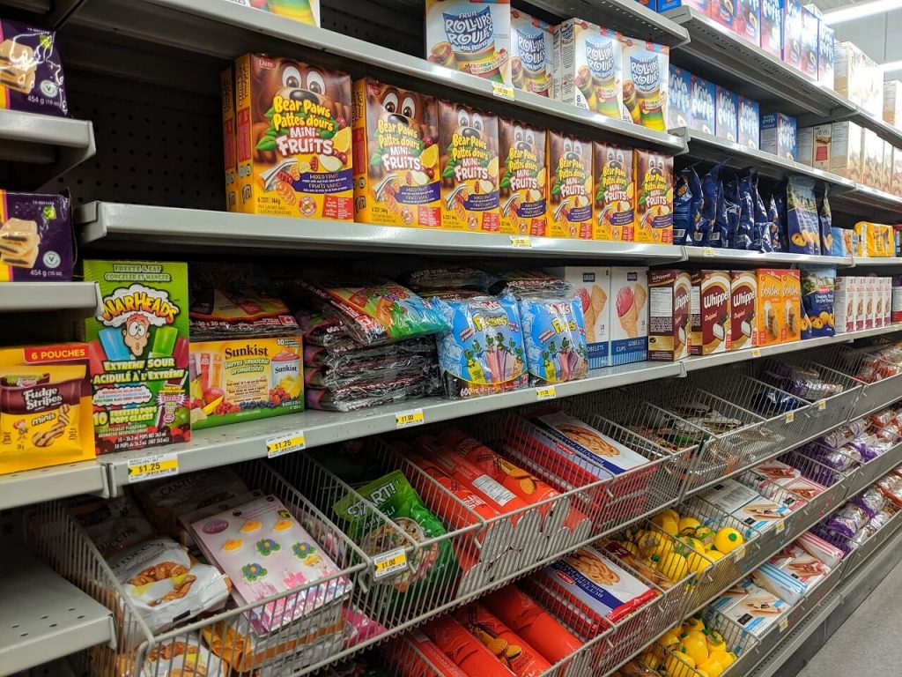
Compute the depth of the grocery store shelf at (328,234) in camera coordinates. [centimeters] About 114.6 cm
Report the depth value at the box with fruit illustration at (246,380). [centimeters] About 119.4 cm
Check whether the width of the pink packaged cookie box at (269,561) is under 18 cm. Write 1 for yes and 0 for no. 1
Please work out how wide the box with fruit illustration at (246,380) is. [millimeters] About 154 mm
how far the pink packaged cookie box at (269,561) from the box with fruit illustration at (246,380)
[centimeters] About 24.4 cm
